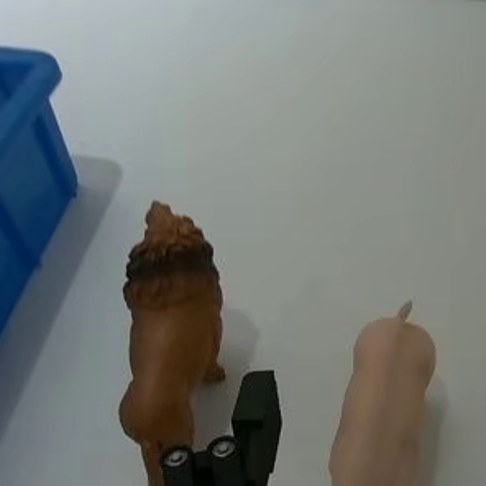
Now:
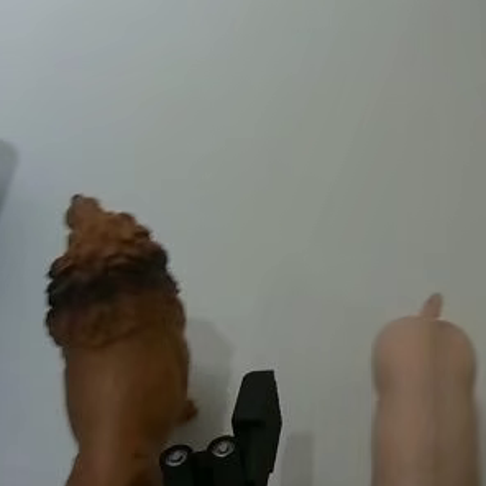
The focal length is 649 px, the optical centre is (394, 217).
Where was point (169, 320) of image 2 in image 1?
[210, 297]
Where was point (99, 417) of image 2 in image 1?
[150, 356]
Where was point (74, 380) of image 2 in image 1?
[138, 330]
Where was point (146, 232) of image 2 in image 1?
[199, 231]
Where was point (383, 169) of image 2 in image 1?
[404, 209]
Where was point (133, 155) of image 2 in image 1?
[209, 180]
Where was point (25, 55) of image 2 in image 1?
[138, 96]
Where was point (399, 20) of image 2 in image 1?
[442, 86]
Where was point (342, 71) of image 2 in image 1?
[385, 126]
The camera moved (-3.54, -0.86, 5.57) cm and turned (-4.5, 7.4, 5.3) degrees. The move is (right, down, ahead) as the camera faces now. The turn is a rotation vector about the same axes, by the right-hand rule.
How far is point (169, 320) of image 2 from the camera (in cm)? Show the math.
Same point in image 1: (210, 297)
Lens distortion: small
Without the rotation = (210, 297) rotated by (4.5, -7.4, -5.3) degrees = (124, 269)
Shift in y = 269 - 320 = -51 px
Pixels from centre = 269 - 217 = 52 px
Depth = (focal length * move down - pixels from centre * move ahead) / shift = (649 * (-0.86) - 52 * 5.57) / (-51) = (-558.14 - 289.64) / (-51) = -847.78 / (-51) = 16.6 cm
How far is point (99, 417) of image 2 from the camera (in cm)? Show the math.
Same point in image 1: (150, 356)
Lens distortion: small
Without the rotation = (150, 356) rotated by (4.5, -7.4, -5.3) degrees = (66, 337)
Shift in y = 337 - 417 = -80 px
Pixels from centre = 337 - 217 = 120 px
Depth = (focal length * move down - pixels from centre * move ahead) / shift = (649 * (-0.86) - 120 * 5.57) / (-80) = (-558.14 - 668.4) / (-80) = -1226.54 / (-80) = 15.3 cm
